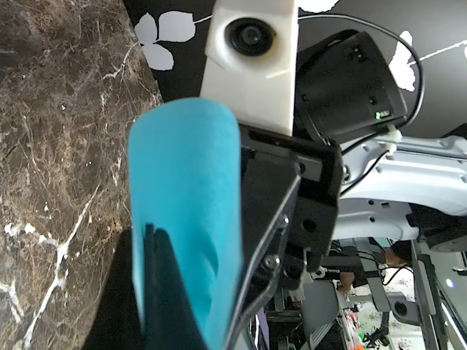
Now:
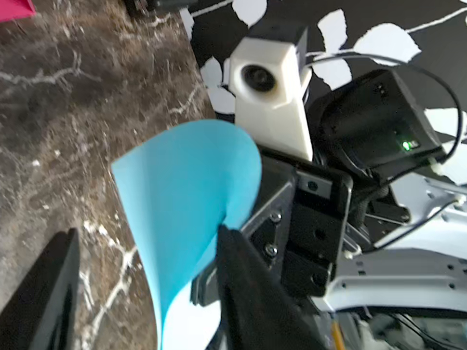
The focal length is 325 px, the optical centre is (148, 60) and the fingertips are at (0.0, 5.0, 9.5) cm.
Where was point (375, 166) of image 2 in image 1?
[338, 135]
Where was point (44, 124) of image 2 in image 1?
out of view
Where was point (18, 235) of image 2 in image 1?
out of view
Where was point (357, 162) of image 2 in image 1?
[323, 131]
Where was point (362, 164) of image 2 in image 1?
[327, 133]
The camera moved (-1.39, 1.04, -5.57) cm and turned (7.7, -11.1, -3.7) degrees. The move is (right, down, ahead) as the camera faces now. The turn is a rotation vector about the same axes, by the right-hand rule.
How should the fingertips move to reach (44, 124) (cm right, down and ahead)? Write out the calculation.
Same point in image 1: out of view, so can't triangulate
Depth ≈ 34.0 cm
Right of the camera ≈ -11.0 cm
Down from the camera ≈ 6.3 cm
From the fingertips = (right, down, depth) - fingertips = (-11.0, 6.3, 34.0) - (0.0, 5.0, 9.5) = (-11.0, 1.3, 24.5) cm
Between the fingers? no
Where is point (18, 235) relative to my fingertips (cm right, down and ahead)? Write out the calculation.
Same point in image 1: out of view, so can't triangulate
Depth ≈ 28.2 cm
Right of the camera ≈ -11.3 cm
Down from the camera ≈ 14.2 cm
From the fingertips = (right, down, depth) - fingertips = (-11.3, 14.2, 28.2) - (0.0, 5.0, 9.5) = (-11.3, 9.2, 18.7) cm
Between the fingers? no
